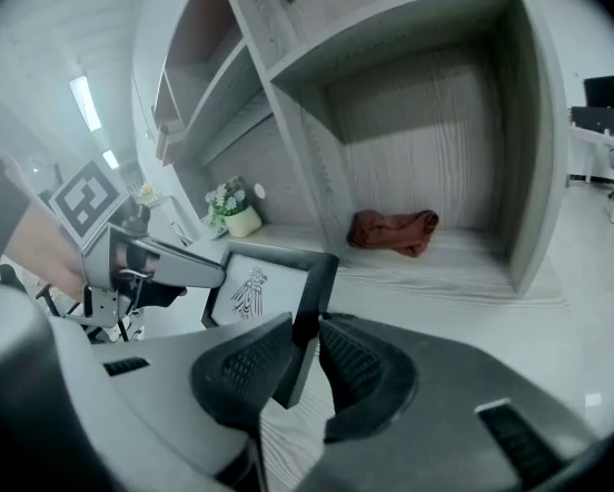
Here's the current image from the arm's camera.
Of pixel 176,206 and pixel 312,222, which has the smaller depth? Pixel 312,222
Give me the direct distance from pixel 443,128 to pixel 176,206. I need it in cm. 226.7 cm
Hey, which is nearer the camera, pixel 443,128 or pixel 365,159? Pixel 443,128
